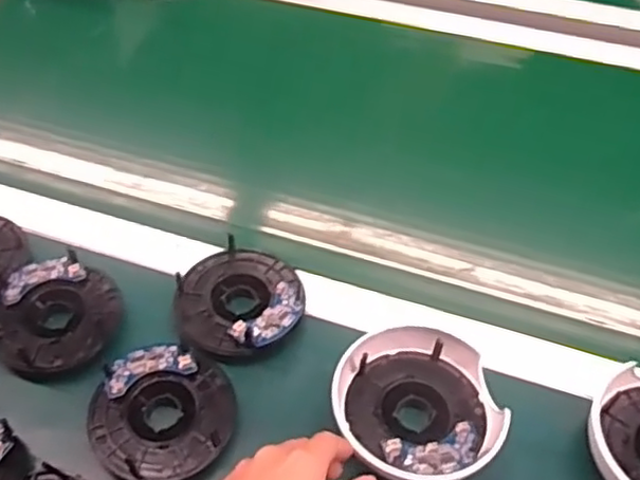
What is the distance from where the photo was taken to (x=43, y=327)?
1.728ft

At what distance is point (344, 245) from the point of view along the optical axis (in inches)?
23.81

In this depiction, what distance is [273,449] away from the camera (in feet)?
1.230

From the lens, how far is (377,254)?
604mm

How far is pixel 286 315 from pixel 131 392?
0.129m

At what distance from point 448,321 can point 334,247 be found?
0.122 metres

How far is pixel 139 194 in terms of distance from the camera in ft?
2.083

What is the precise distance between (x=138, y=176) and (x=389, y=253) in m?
0.258

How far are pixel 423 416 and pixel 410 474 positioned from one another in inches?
2.35

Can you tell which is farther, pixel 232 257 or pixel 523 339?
pixel 232 257

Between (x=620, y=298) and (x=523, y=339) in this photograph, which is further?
(x=620, y=298)

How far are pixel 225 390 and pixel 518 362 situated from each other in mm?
214

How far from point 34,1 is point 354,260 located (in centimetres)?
68.1

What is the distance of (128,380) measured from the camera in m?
0.477

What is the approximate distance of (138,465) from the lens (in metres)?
0.437

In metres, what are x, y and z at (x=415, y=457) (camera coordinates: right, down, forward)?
(0.063, 0.145, 0.447)

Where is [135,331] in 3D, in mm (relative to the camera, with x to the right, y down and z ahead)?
(-156, 78, 558)

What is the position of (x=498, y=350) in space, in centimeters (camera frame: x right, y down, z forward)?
(13.1, 8.3, 50.5)

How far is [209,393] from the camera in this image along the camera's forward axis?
47.9 cm

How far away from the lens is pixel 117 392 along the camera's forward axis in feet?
1.537
